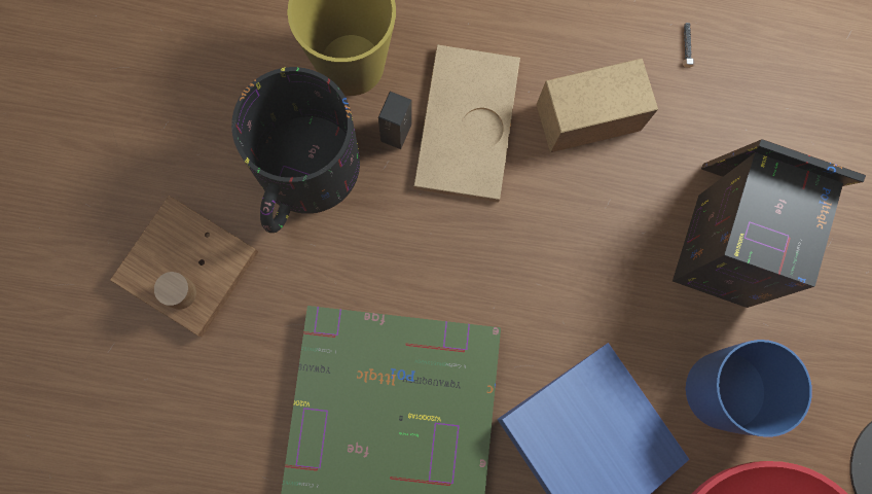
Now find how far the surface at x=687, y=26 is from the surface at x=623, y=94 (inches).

4.8 inches

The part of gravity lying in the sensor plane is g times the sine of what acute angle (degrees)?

11 deg

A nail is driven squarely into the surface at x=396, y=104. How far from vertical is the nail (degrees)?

0 deg

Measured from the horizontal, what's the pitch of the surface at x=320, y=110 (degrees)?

90 deg

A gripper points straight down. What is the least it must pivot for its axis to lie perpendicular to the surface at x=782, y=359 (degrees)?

89 deg

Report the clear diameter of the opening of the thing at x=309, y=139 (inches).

3.3 inches

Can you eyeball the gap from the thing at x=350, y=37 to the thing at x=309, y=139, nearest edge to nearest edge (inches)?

0.5 inches

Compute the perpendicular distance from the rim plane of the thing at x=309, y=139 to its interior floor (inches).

4.0 inches

